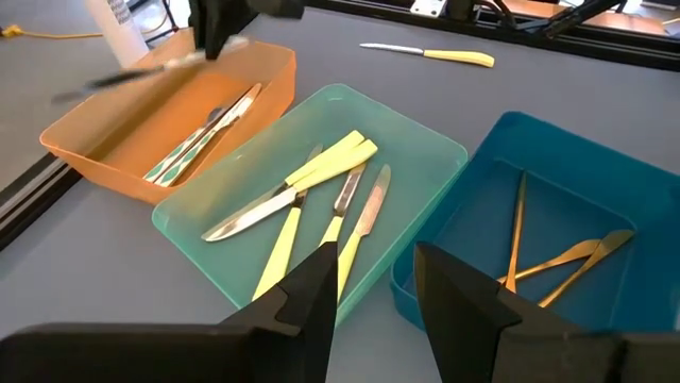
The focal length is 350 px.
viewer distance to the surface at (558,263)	33.6 cm
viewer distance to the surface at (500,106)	48.4 cm
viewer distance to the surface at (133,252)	35.1 cm
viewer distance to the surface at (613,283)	32.5 cm
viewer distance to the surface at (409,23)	61.9 cm
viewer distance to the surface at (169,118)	46.9 cm
